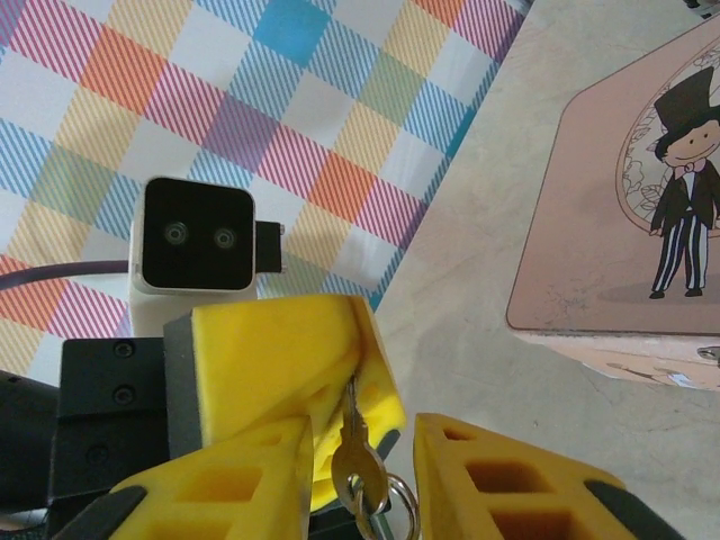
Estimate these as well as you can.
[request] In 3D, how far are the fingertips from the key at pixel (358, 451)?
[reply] About 0.5 centimeters.
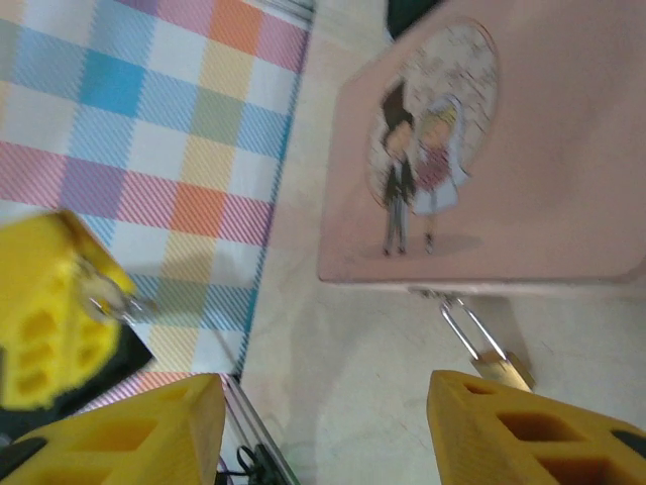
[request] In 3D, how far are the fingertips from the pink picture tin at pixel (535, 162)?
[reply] About 14.1 centimeters.
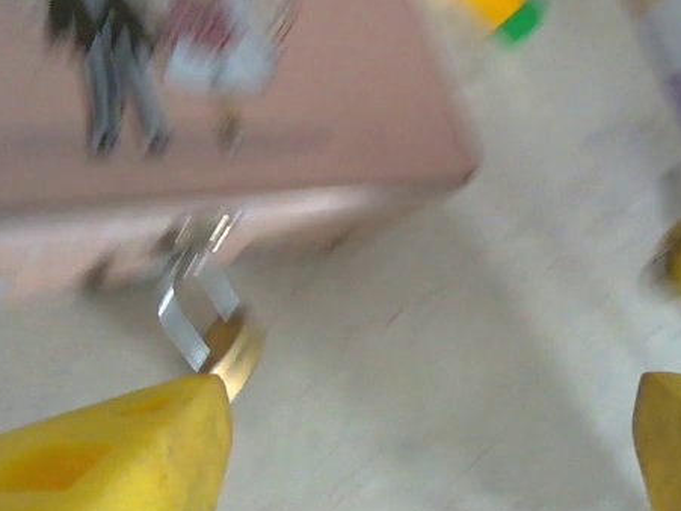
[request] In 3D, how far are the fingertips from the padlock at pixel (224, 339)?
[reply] About 15.6 centimeters.
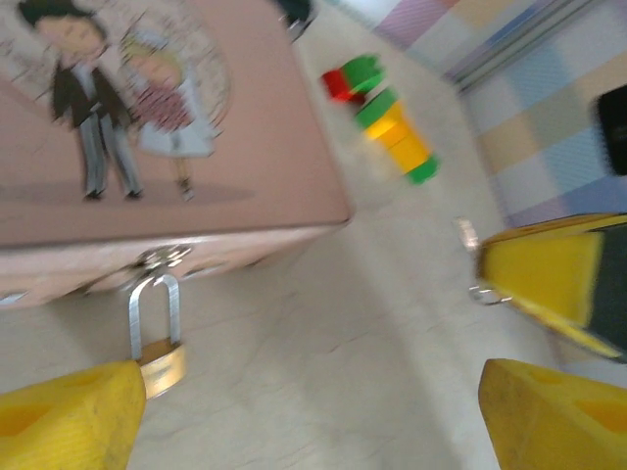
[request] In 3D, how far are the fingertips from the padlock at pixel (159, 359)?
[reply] About 13.0 centimeters.
